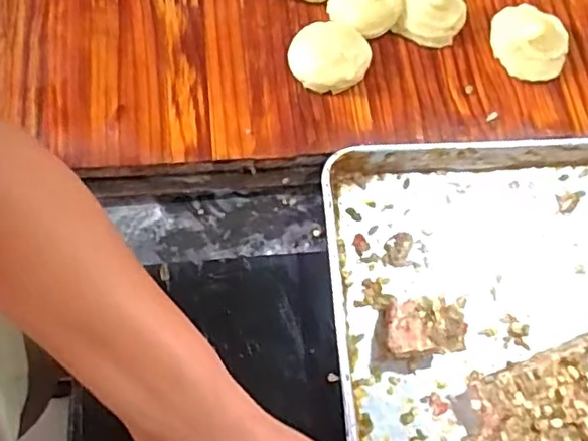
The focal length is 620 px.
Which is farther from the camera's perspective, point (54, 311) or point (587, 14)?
point (587, 14)

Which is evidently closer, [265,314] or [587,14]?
[265,314]

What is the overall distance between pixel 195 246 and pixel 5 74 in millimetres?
273

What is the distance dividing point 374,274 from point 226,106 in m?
0.23

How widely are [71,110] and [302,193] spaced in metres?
0.26

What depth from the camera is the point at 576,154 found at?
0.67m

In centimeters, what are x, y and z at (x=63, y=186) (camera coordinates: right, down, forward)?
(-12.3, -1.8, 32.1)

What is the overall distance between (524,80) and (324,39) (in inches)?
8.81

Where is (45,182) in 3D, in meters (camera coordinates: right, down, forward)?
(-0.129, -0.020, 0.313)

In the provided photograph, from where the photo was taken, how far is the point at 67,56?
63.8 centimetres

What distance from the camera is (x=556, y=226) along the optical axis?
0.67m

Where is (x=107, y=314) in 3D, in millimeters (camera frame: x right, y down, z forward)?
(-94, 47, 310)

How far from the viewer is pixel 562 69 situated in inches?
27.06

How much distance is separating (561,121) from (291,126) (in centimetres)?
29.3

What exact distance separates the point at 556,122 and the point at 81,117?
1.657 ft

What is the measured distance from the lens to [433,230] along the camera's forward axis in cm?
64.9

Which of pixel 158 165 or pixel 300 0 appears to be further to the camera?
pixel 300 0

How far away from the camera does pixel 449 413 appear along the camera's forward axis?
1.966 feet

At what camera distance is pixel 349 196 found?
648 mm

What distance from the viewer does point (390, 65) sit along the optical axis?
2.207ft

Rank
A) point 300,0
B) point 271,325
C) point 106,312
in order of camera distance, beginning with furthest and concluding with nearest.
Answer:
1. point 300,0
2. point 271,325
3. point 106,312

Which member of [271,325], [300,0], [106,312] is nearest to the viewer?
[106,312]

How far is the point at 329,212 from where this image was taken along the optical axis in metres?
0.61
